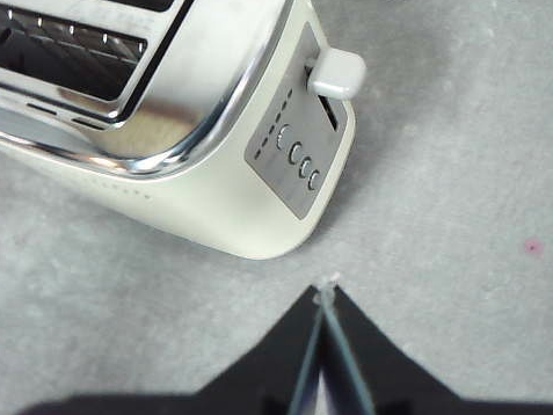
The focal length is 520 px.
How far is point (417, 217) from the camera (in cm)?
38.7
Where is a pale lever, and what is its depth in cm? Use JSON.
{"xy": [335, 73], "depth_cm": 28.4}
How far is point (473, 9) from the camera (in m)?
0.438
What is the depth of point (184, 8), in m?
0.260
